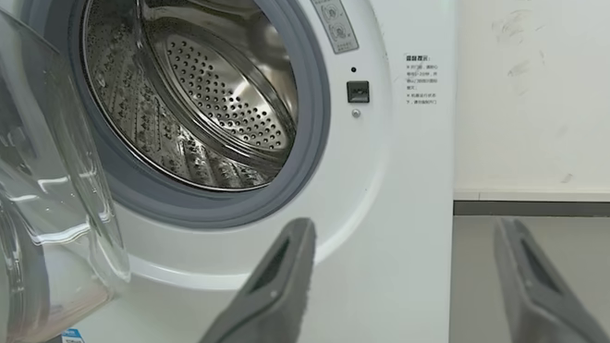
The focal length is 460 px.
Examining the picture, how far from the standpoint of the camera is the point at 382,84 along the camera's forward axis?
0.455 metres

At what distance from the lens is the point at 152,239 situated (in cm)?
62.5

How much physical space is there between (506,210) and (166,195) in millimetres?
797

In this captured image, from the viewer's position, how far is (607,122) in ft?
3.039

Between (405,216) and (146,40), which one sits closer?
(405,216)

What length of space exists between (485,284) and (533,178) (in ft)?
1.059

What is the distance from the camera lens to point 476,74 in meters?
0.971

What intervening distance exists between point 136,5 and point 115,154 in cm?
38.4

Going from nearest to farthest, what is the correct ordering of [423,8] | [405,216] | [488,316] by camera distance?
[423,8] < [405,216] < [488,316]

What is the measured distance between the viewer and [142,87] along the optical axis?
0.904 meters

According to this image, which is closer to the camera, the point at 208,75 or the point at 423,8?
the point at 423,8

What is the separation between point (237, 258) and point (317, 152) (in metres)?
0.186

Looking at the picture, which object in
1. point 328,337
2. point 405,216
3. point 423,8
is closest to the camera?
point 423,8

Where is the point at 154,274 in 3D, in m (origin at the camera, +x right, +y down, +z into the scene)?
(-0.193, 0.135, 0.633)

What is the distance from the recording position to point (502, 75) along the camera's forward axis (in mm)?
957

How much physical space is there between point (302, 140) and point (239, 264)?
19.8 cm

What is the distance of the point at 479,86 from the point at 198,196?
0.666m

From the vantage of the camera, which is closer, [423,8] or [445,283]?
[423,8]

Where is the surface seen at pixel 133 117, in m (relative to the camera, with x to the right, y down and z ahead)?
(-0.285, -0.088, 0.851)

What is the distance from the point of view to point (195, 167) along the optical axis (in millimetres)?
876

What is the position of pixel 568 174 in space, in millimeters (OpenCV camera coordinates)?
(621, 2, 996)

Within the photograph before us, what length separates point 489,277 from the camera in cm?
88.4

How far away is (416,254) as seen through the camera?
0.511 meters
